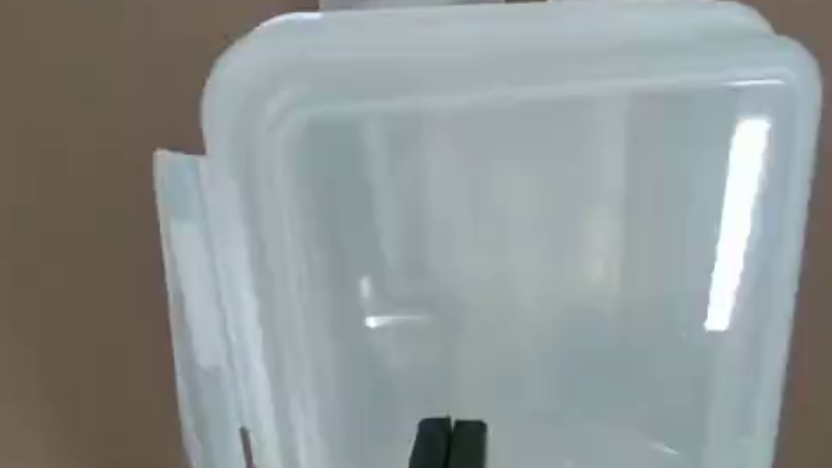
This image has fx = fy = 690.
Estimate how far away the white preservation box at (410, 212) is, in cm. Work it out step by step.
Physical size ~ 23.5 cm
Endpoints: (159, 189), (800, 249)
Size in the image = sqrt((800 - 159)**2 + (249 - 189)**2) = 644 px
Depth = focal length * physical size / size in the image = 690 * 23.5 / 644 = 25.2 cm
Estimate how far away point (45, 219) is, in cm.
29.6
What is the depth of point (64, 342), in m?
0.32
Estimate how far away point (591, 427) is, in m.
0.26
